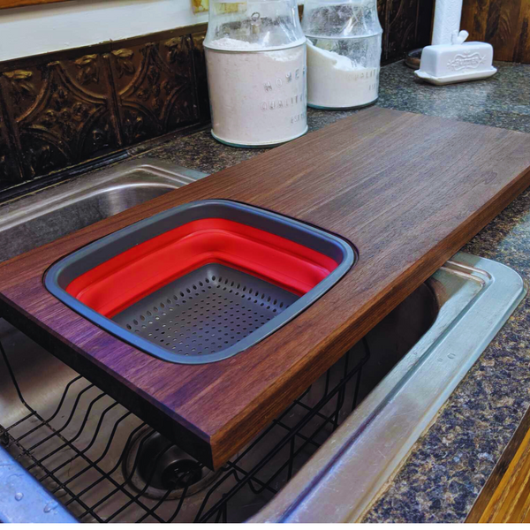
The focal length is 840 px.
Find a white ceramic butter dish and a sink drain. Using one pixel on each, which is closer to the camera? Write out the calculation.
White ceramic butter dish: at (456, 62), depth ≈ 160.4 cm
Sink drain: at (163, 467), depth ≈ 103.4 cm
Depths: 103.4 < 160.4
Answer: sink drain
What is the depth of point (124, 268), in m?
0.946
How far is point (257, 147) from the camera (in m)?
1.273
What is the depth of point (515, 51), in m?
1.775
